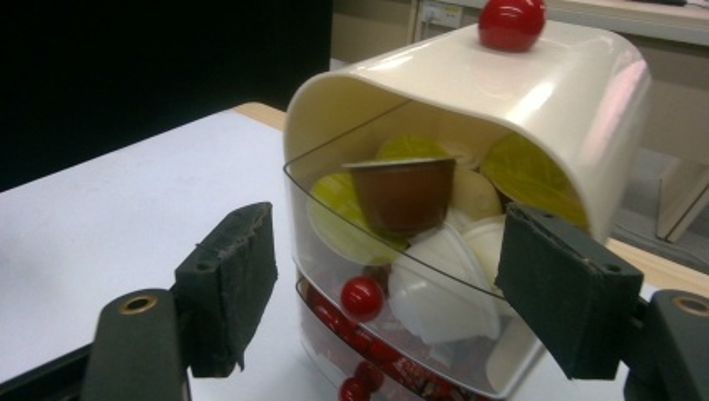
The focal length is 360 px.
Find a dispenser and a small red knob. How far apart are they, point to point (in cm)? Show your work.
Dispenser: pixel (534, 92), depth ~ 11.6 cm
Small red knob: pixel (362, 298), depth ~ 13.4 cm
Gap in the image plane ~ 8.9 cm
Depth gap = 13.4 - 11.6 = 1.8 cm
Total distance = sqrt(gap in the image plane**2 + depth gap**2) = sqrt(8.9**2 + 1.8**2) = 9.1 cm
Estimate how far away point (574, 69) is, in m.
0.14
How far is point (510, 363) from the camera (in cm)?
13.5
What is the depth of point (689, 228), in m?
1.47
